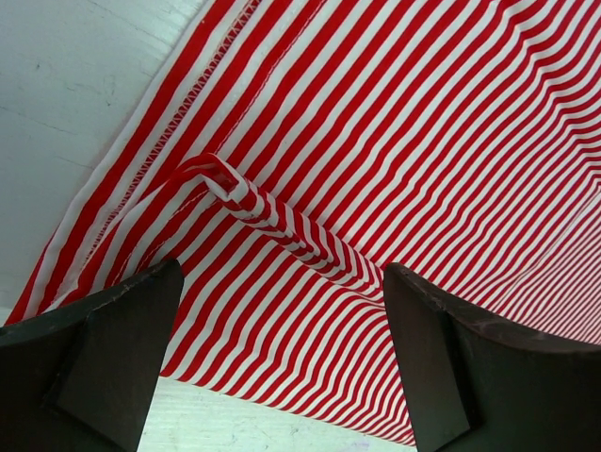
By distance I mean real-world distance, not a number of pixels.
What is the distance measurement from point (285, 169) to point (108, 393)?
100 millimetres

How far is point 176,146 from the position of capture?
132 mm

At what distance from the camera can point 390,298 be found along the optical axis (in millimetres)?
138

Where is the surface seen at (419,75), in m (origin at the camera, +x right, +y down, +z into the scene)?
(0.051, -0.064, 0.159)

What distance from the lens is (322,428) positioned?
243 mm

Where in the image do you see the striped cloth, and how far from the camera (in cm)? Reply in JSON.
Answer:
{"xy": [395, 159], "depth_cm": 17.2}

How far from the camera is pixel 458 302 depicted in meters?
0.099

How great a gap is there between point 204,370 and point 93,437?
0.313 feet

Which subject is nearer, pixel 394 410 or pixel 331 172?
pixel 331 172

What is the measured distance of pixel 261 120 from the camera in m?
0.140

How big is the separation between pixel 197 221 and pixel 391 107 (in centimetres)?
9.5

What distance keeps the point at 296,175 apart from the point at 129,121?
0.067 m

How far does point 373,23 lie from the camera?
0.141 meters

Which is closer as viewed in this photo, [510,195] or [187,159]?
[187,159]

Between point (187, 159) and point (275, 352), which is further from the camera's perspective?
point (275, 352)

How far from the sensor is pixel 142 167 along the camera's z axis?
130 millimetres

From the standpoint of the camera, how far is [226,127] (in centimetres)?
13.6

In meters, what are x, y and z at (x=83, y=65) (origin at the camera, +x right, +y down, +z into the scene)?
(-0.066, -0.049, 0.111)
